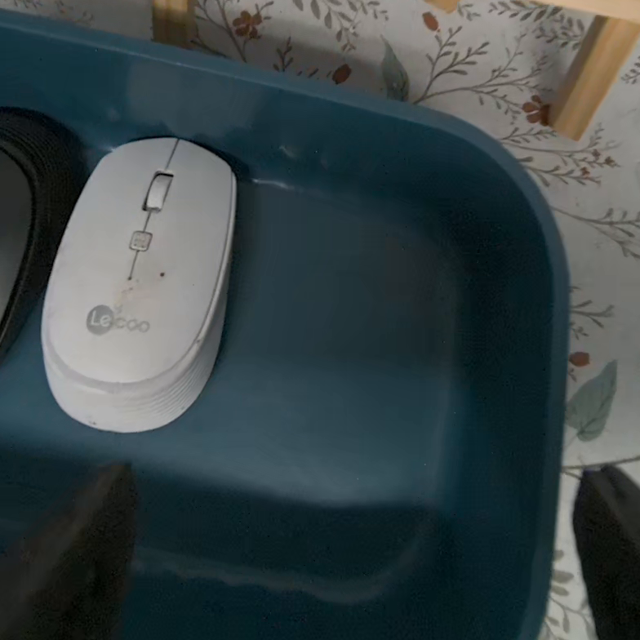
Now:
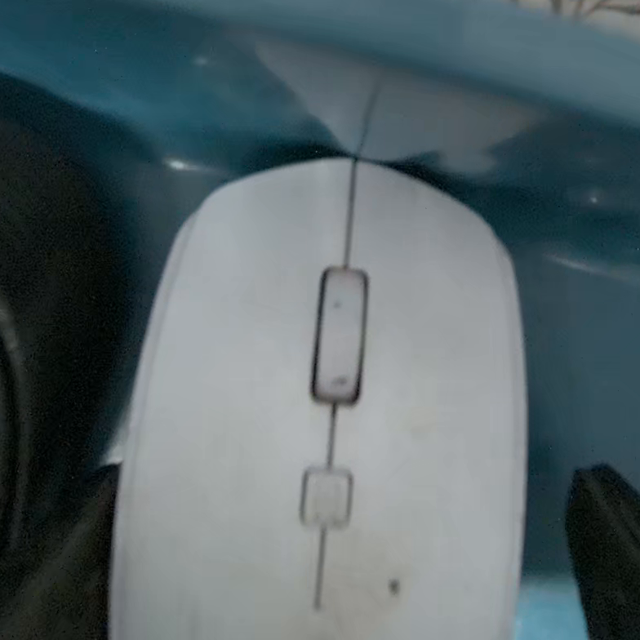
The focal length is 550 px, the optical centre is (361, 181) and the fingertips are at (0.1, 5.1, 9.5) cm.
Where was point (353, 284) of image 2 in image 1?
[166, 177]
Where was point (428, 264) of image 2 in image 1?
[197, 167]
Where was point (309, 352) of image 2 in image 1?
[144, 195]
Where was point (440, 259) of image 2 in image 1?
[202, 166]
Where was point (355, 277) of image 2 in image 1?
[167, 175]
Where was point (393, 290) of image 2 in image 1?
[182, 176]
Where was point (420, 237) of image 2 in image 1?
[198, 165]
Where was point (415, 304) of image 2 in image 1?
[191, 180]
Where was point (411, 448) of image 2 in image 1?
[184, 227]
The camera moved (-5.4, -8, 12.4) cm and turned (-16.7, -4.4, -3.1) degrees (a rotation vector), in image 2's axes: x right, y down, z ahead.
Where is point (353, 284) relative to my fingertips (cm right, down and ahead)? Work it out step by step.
Same point in image 1: (166, 177)
Lens distortion: small
Corrected for the turn = (166, 177) rotated by (16.7, 4.4, 3.1) degrees = (209, 4)
Shift in y = 4 - 284 = -280 px
Pixels from centre = 4 - 181 = -177 px
Depth = (focal length · move down - pixels from centre · move ahead) / shift = (550 · (-8) - (-177) · 12.4) / (-280) = (-4400 - (-2194.8)) / (-280) = -2205.2 / (-280) = 7.9 cm
Right of the camera = (x - centre x) · depth / focal length = (353 - 361) · 7.9 / 550 = -0.1 cm
Down from the camera = (y - centre y) · depth / focal length = (284 - 181) · 7.9 / 550 = 1.5 cm
Offset = (right, down, depth) - fingertips = (-0.1, 1.5, 7.9) - (0.1, 5.1, 9.5) = (-0.2, -3.6, -1.6) cm
Between the fingers? no
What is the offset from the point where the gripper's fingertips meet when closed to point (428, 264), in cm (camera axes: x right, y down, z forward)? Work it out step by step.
Same point in image 1: (197, 167)
Lens distortion: small
Corrected for the turn = (197, 167) rotated by (16.7, 4.4, 3.1) degrees = (240, -6)
Shift in y = -6 - 264 = -270 px
Pixels from centre = -6 - 181 = -187 px
Depth = (focal length · move down - pixels from centre · move ahead) / shift = (550 · (-8) - (-187) · 12.4) / (-270) = (-4400 - (-2318.8)) / (-270) = -2081.2 / (-270) = 7.7 cm
Right of the camera = (x - centre x) · depth / focal length = (428 - 361) · 7.7 / 550 = 0.9 cm
Down from the camera = (y - centre y) · depth / focal length = (264 - 181) · 7.7 / 550 = 1.2 cm
Offset = (right, down, depth) - fingertips = (0.9, 1.2, 7.7) - (0.1, 5.1, 9.5) = (0.8, -3.9, -1.8) cm
Between the fingers? no
